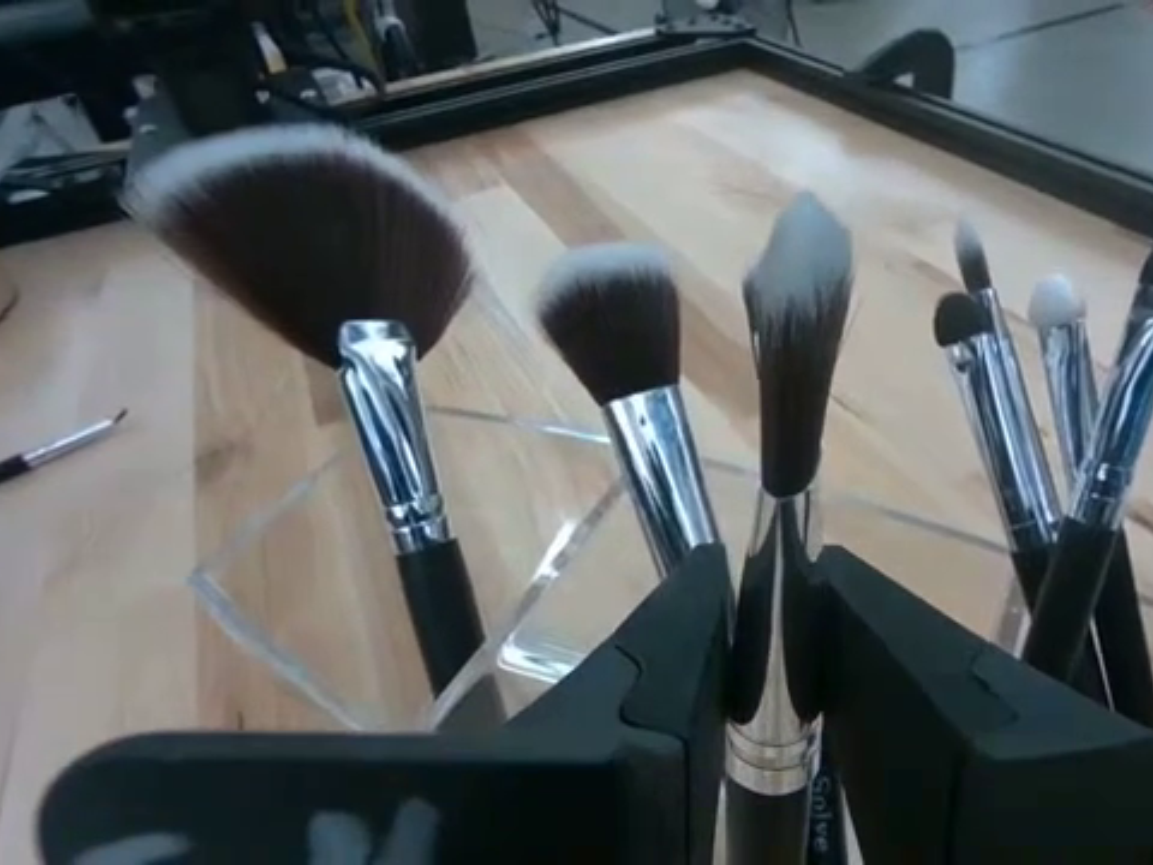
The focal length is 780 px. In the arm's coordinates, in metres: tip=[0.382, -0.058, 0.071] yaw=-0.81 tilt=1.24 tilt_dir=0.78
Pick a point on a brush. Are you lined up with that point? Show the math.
Brush: at (791, 412)
Spot straight below the gripper: (770, 569)
Error right in the picture ≈ 0.002 m
Error up in the picture ≈ -0.005 m (as if seen from straight overhead; perspective puts the point's pixel above the landing spot)
Picture right, in the arm's axes = (cos(yaw), sin(yaw)) = (cos(-0.81), sin(-0.81)) = (0.689, -0.724)
Picture up, in the arm's axes = (-sin(yaw), cos(yaw)) = (0.724, 0.689)
Move = error right · picture right + error up · picture up = 0.002 · (0.689, -0.724) + (-0.005) · (0.724, 0.689) = (-0.002, -0.005) m
Goal = tip + move = (0.382, -0.058) + (-0.002, -0.005) = (0.380, -0.063) m
Distance to move = √((-0.002)² + (-0.005)²) = 0.005 m
Lined up (within 0.02 m)? 0.005 < 0.02, so yes
